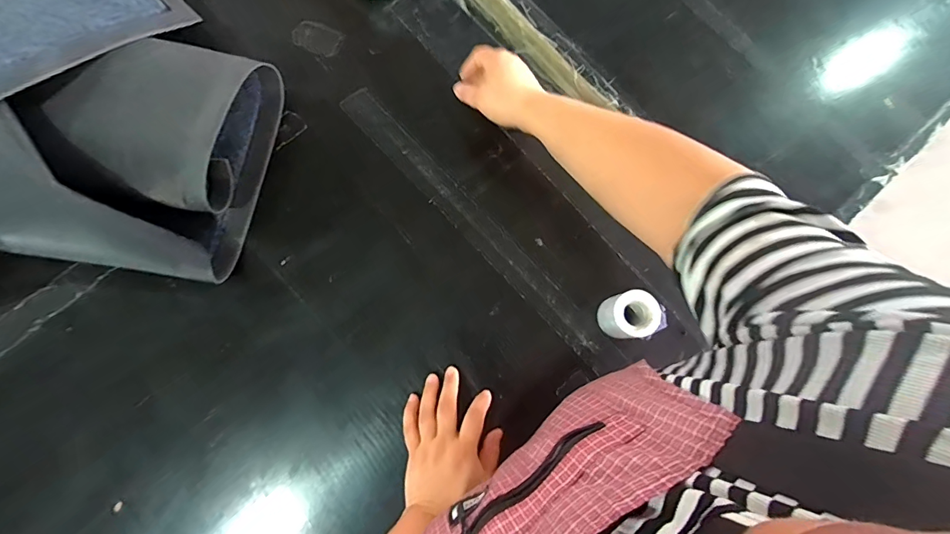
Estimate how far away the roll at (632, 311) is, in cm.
52.2
